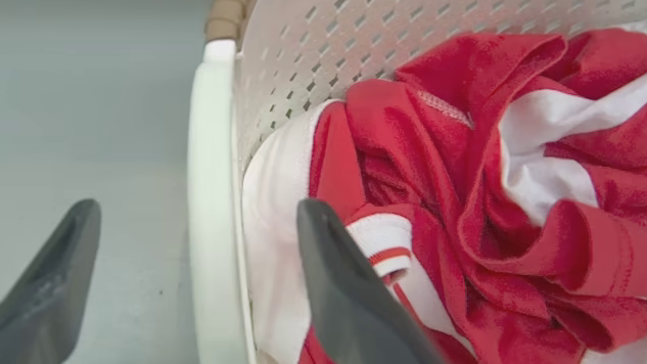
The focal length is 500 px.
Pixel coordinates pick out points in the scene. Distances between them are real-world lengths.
Q: How much distance lies between point [148, 28] and point [179, 50], point to point?
A: 2.4 centimetres
Q: distance camera point [156, 150]
A: 28.0 centimetres
Q: Point [482, 182] vs point [179, 50], which is nearer the lens?
A: Point [482, 182]
Q: Range to point [171, 192]?
A: 27.7 centimetres
